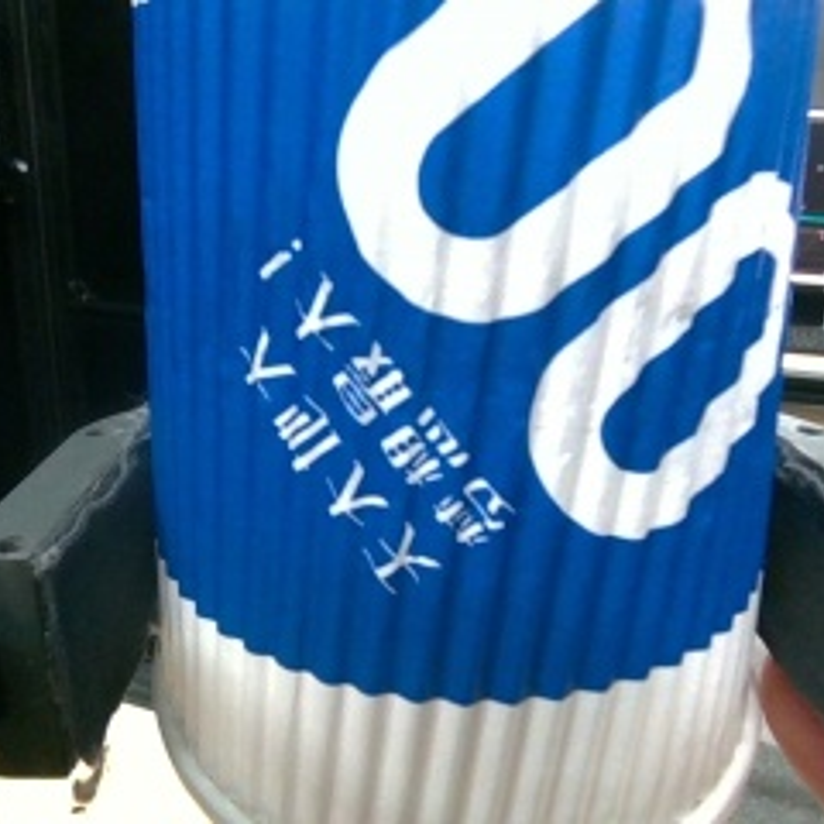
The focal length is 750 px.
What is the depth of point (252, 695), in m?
0.07
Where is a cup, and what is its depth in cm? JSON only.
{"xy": [468, 183], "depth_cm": 5.3}
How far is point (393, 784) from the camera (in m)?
0.07
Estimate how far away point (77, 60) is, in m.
1.21
